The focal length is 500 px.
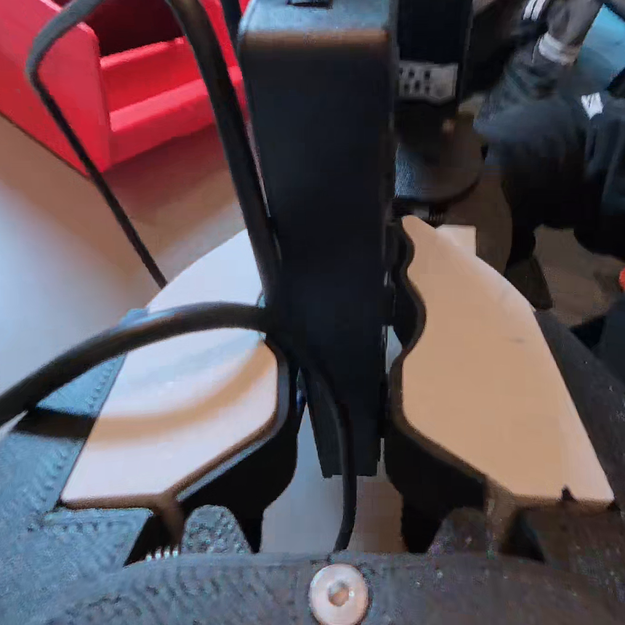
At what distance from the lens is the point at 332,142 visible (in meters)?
0.07

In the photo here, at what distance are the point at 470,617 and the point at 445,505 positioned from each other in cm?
2.2

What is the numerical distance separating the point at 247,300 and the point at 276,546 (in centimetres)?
17.6

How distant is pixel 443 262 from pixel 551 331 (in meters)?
0.03

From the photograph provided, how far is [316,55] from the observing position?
62 mm

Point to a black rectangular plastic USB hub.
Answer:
(321,153)

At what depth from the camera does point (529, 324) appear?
0.09 metres

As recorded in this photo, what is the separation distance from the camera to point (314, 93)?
65 mm

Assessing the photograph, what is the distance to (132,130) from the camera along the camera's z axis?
27.5cm

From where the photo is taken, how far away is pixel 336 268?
0.09 meters

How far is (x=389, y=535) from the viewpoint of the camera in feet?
0.86

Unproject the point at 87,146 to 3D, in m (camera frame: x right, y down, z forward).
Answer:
(-0.127, -0.098, 0.282)

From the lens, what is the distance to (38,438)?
0.245 ft

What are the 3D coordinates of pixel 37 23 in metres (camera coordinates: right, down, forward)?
(-0.133, -0.143, 0.235)
